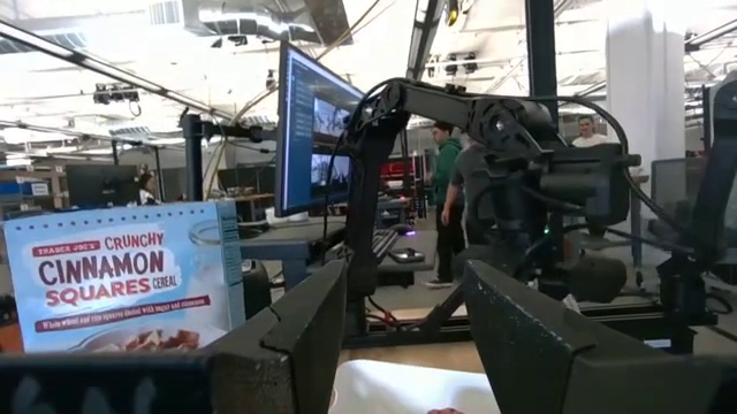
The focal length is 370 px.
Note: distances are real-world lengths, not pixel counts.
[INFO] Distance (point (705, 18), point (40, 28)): 20.6 feet
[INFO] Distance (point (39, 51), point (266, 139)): 9.4 feet
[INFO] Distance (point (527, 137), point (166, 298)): 1.4 feet
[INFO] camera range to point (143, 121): 15.5 feet
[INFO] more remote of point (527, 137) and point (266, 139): point (266, 139)
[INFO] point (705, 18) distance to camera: 12.3 feet
